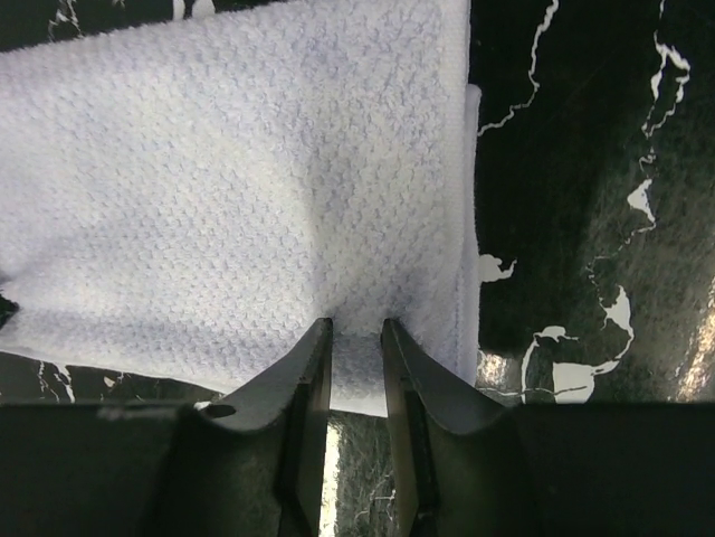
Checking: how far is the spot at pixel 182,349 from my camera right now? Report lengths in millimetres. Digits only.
170

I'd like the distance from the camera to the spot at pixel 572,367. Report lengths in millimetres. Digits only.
142

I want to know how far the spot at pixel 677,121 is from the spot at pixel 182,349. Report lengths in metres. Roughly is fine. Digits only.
0.18

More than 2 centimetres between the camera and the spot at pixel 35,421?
Yes

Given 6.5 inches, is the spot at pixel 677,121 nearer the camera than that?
Yes

